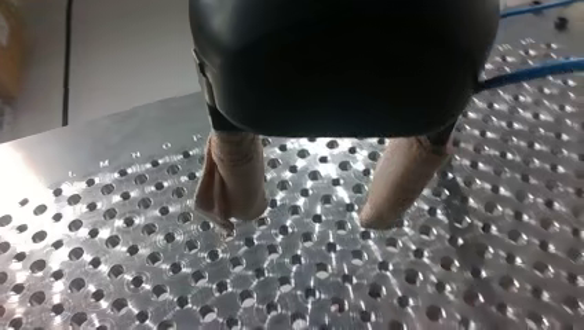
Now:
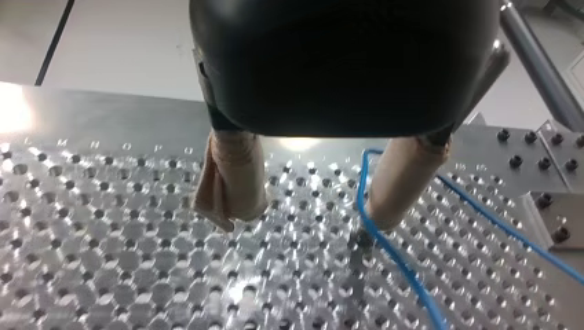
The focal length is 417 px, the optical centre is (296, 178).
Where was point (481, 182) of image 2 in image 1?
[532, 52]
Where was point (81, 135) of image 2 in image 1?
[120, 151]
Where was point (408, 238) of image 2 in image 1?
[482, 127]
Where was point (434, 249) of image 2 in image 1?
[515, 127]
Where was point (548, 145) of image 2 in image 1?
out of view
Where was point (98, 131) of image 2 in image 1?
[134, 142]
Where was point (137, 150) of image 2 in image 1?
[176, 146]
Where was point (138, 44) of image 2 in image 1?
hidden
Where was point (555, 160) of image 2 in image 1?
out of view
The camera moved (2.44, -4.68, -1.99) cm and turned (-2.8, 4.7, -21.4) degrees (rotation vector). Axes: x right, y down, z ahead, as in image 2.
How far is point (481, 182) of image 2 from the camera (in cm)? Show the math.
Same point in image 1: (532, 52)
Lens distortion: small
With the camera's turn undone = (532, 52) rotated by (2.8, -4.7, 21.4) degrees = (523, 122)
Shift in y = 122 - 182 = -60 px
Pixels from centre = 122 - 178 = -56 px
Depth = (focal length · move down - pixels from centre · move ahead) / shift = (417 · (-4.68) - (-56) · (-1.99)) / (-60) = (-1951.56 - 111.44) / (-60) = -2063 / (-60) = 34.4 cm
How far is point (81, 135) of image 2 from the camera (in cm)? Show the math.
Same point in image 1: (120, 151)
Lens distortion: small
With the camera's turn undone = (120, 151) rotated by (2.8, -4.7, 21.4) degrees = (105, 58)
Shift in y = 58 - 135 = -77 px
Pixels from centre = 58 - 178 = -120 px
Depth = (focal length · move down - pixels from centre · move ahead) / shift = (417 · (-4.68) - (-120) · (-1.99)) / (-77) = (-1951.56 - 238.8) / (-77) = -2190.36 / (-77) = 28.4 cm
